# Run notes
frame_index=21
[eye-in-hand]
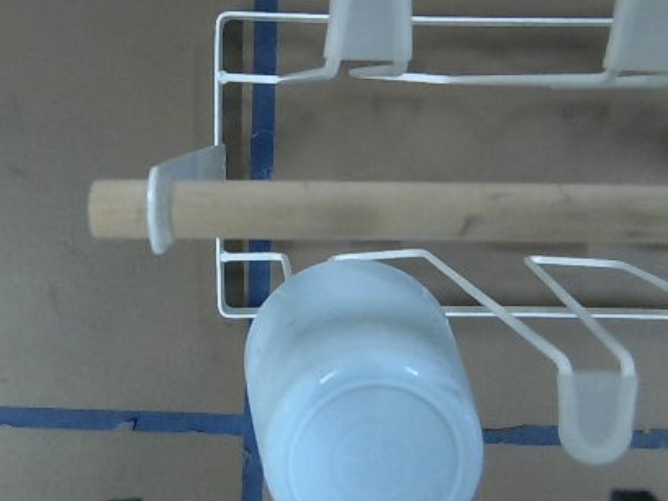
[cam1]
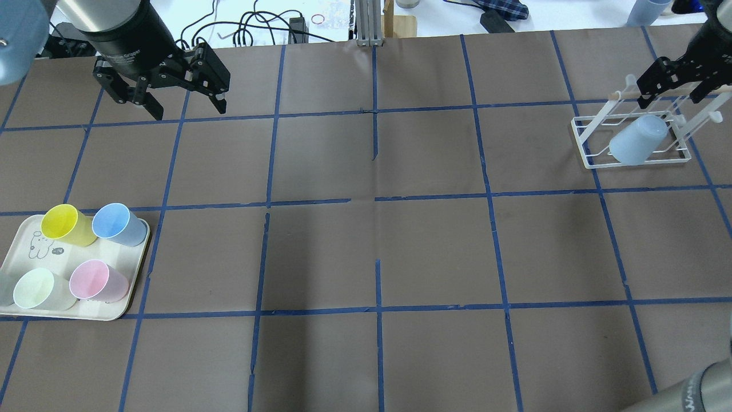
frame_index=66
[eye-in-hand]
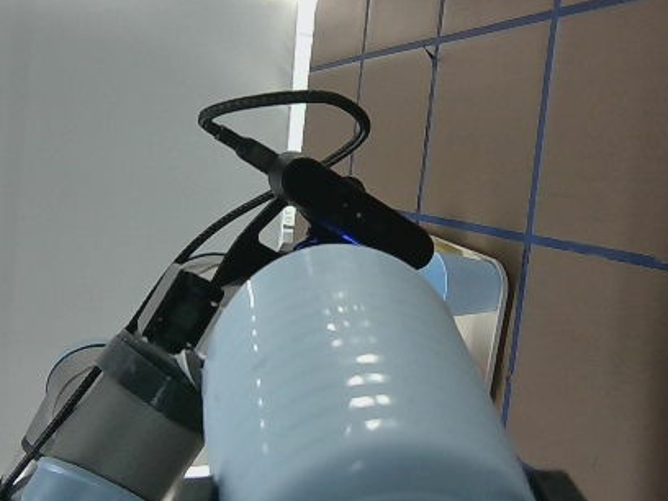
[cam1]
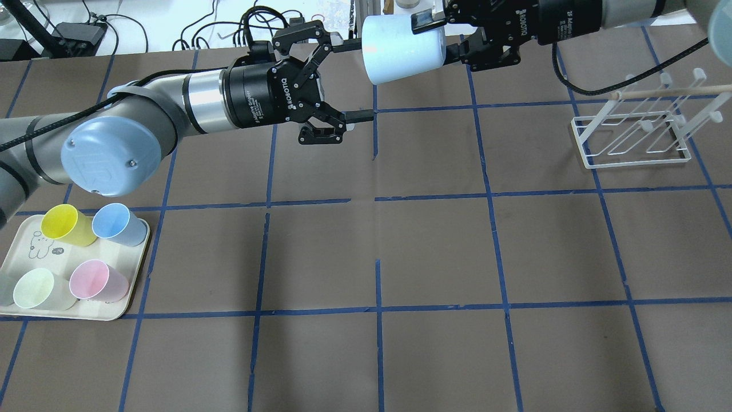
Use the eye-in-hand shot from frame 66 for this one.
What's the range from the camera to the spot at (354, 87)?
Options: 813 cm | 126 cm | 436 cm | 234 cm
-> 126 cm
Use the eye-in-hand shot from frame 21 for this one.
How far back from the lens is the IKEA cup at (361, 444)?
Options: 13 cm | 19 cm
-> 19 cm
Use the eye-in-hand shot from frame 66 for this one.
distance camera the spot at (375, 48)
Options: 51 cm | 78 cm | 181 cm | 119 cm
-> 119 cm
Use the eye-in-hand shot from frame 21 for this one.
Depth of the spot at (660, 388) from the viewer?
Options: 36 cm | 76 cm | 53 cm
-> 36 cm
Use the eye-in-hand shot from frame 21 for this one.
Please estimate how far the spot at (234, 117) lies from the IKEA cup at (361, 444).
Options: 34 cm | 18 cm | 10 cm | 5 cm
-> 18 cm
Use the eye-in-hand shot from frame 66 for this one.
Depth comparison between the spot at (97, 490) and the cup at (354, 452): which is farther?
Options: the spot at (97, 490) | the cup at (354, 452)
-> the spot at (97, 490)
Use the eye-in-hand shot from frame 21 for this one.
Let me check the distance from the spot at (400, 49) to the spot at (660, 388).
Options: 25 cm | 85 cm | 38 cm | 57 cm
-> 25 cm
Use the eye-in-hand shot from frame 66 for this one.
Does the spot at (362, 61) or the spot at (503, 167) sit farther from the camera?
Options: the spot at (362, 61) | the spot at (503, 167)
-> the spot at (362, 61)
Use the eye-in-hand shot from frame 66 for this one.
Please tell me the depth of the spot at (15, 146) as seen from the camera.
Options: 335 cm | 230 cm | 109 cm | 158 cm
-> 158 cm
